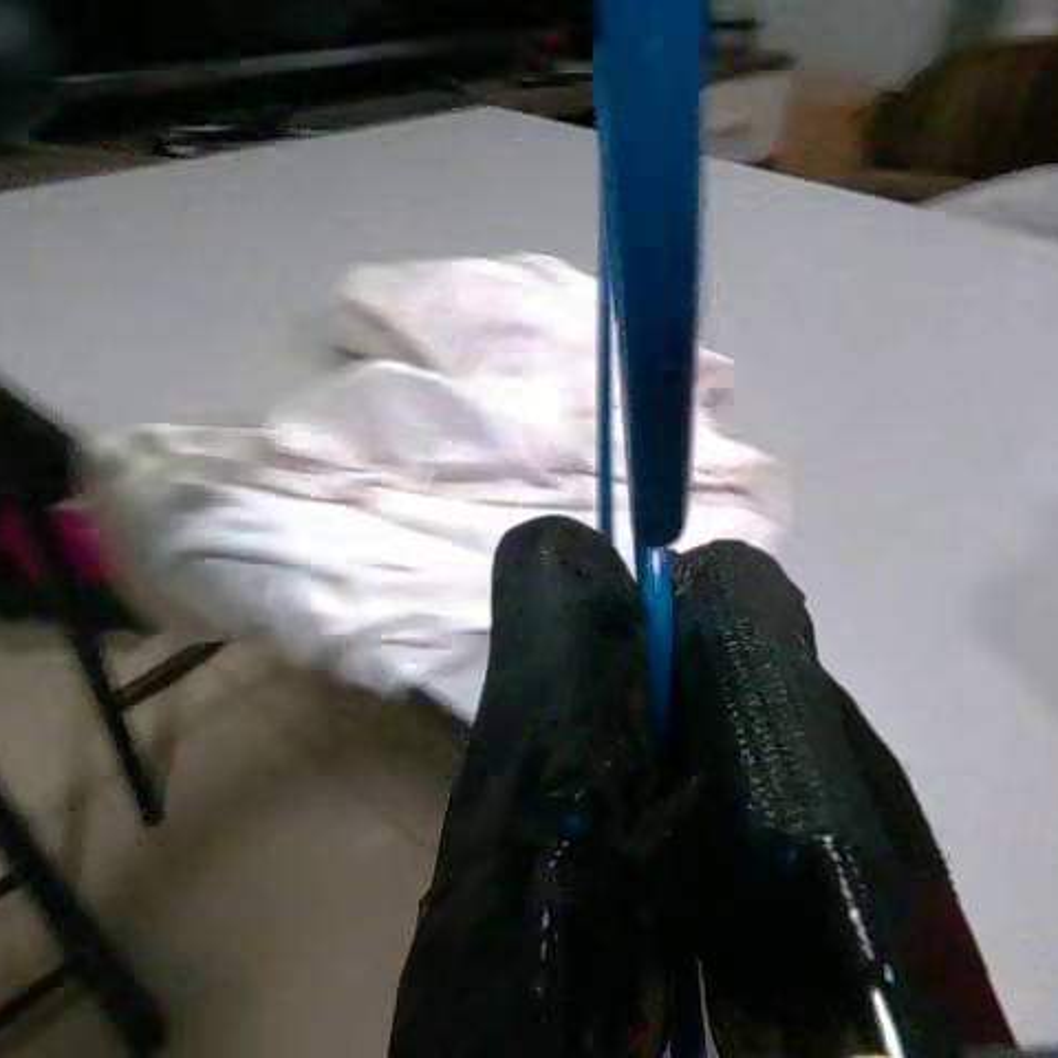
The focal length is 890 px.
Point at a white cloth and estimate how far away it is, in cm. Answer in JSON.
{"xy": [331, 530], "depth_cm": 31.7}
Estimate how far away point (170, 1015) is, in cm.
81.3
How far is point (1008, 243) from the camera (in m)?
0.815
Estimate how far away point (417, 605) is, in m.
0.303
